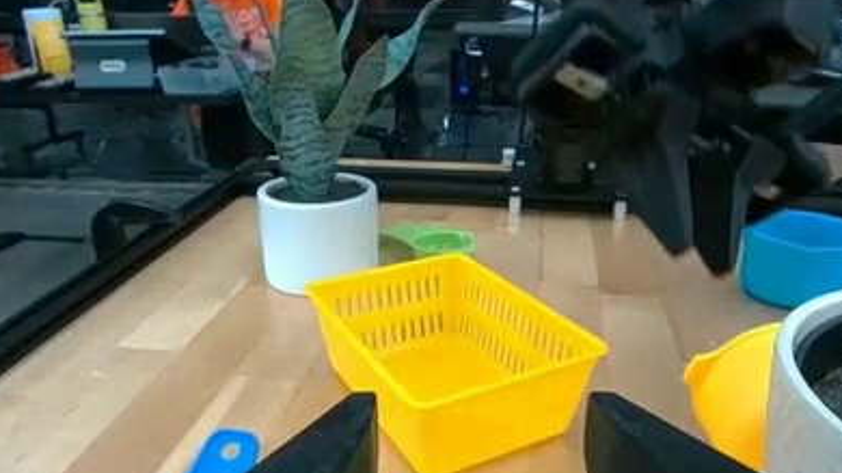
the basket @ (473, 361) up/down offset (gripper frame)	down 13.7 centimeters
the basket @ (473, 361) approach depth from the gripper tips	31.2 centimeters
